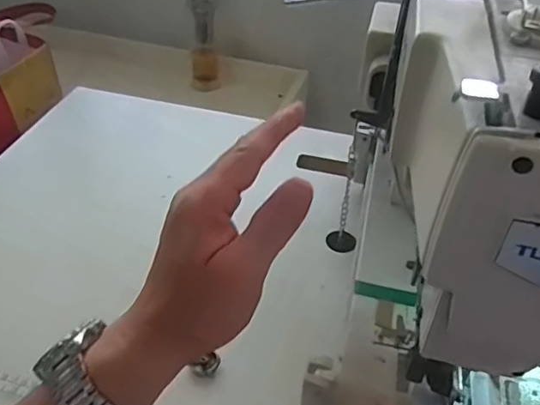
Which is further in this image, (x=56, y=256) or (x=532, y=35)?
(x=56, y=256)

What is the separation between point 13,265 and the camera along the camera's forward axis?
82.3 cm

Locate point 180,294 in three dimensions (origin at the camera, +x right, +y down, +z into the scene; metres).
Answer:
(-0.045, 0.046, 0.276)

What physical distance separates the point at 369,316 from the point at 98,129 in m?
0.621

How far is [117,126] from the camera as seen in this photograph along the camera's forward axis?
36.26 inches

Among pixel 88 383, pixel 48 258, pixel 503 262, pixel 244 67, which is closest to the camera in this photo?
pixel 503 262

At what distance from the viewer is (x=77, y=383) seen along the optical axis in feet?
0.930

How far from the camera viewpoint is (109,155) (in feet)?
3.036

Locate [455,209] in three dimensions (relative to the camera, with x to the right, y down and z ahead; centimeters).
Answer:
(8.8, 0.3, 25.8)

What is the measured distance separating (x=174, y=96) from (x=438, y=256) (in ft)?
3.318

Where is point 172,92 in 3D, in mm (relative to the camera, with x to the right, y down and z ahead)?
(-216, -246, 1203)

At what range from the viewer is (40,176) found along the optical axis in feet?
2.711

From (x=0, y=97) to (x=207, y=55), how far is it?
0.423 m

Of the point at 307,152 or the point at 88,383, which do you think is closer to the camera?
the point at 88,383

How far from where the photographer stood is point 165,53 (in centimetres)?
116.6

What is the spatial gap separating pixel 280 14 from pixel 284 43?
2.45 inches

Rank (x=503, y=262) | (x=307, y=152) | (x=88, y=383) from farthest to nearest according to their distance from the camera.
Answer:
(x=307, y=152), (x=88, y=383), (x=503, y=262)

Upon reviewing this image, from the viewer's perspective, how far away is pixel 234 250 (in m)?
0.279

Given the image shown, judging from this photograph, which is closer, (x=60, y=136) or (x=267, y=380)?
(x=267, y=380)

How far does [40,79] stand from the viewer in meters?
1.011

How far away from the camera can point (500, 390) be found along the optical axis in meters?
0.402

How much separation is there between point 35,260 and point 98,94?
0.926ft
